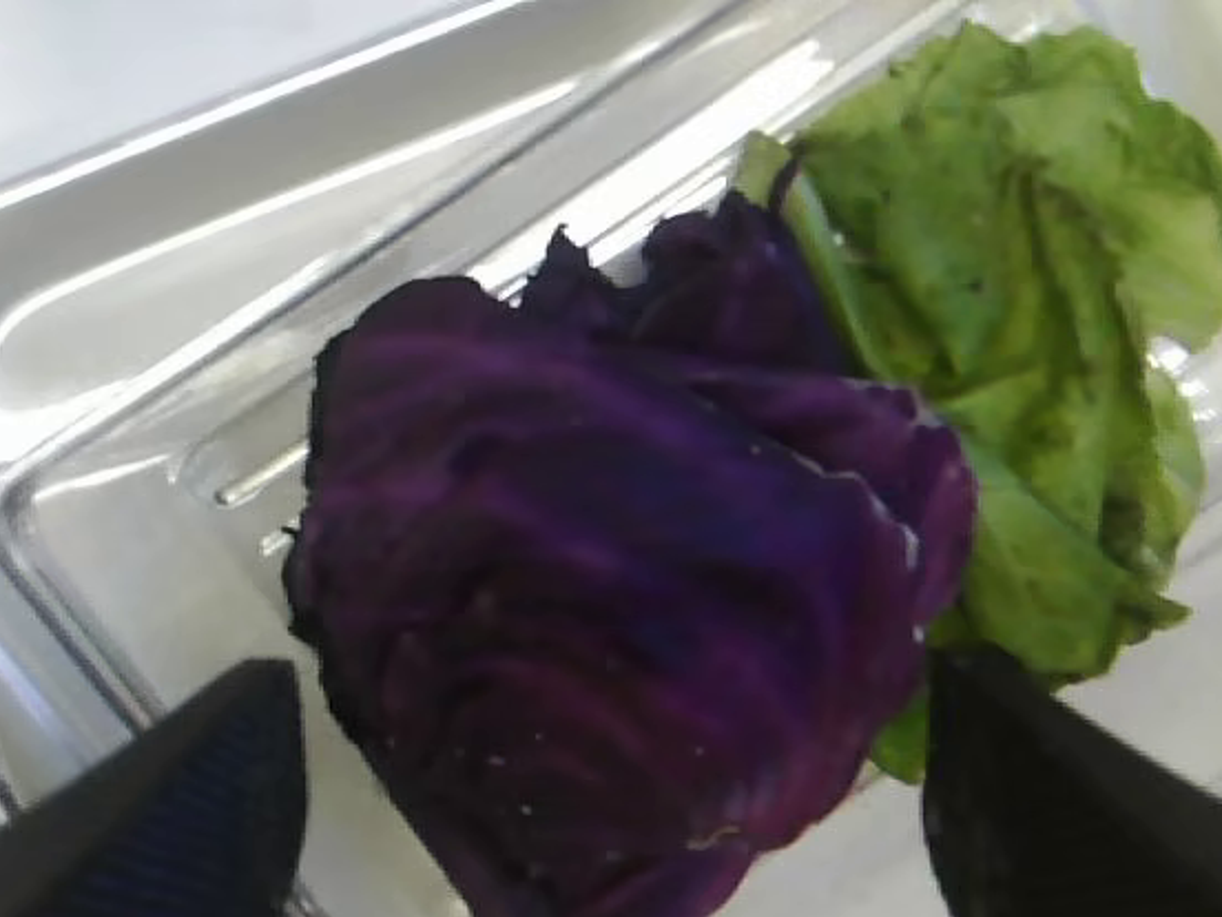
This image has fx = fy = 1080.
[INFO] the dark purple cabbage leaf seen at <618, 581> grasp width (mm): 95
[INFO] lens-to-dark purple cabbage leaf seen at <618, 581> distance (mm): 150
